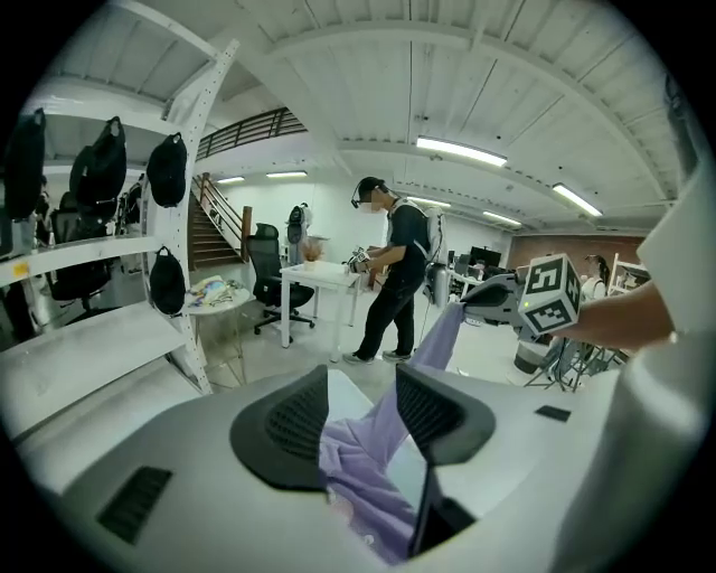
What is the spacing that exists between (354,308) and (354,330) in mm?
280

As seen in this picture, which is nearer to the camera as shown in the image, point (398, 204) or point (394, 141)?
point (398, 204)

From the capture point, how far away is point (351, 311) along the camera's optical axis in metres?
2.10

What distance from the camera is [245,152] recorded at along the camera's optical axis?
300.8 centimetres

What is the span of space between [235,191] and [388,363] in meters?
5.95

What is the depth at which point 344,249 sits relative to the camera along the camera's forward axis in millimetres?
4124

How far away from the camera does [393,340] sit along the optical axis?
1.94 m

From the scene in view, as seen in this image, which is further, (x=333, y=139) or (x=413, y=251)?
(x=333, y=139)

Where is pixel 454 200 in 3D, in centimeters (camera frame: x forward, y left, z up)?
(386.8, -256.5, 226.4)

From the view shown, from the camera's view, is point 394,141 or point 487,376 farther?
point 394,141

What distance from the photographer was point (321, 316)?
226.0 centimetres

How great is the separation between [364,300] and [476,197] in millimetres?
3987

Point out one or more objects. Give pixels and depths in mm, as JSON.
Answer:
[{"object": "white table", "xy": [318, 275], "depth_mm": 1323}]

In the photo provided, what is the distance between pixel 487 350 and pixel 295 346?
7.778 feet

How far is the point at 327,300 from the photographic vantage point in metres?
2.84

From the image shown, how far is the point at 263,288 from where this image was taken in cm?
154.6

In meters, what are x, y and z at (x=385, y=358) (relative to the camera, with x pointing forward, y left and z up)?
(1.579, -0.264, -0.729)

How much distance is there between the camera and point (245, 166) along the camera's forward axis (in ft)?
11.81
